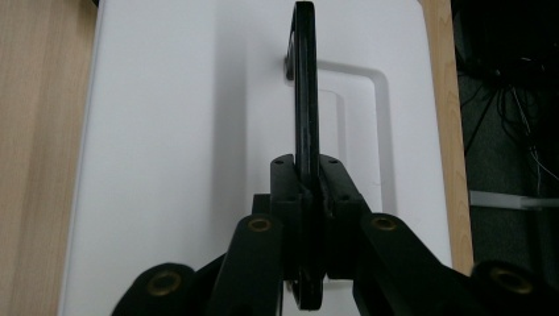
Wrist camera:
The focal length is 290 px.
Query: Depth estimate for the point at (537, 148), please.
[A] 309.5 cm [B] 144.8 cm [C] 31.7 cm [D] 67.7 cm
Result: [B]
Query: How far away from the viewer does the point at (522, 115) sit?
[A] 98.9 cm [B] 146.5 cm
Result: [B]
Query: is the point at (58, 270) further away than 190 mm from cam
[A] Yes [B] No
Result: [A]
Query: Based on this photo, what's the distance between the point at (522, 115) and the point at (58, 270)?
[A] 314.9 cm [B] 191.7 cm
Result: [B]
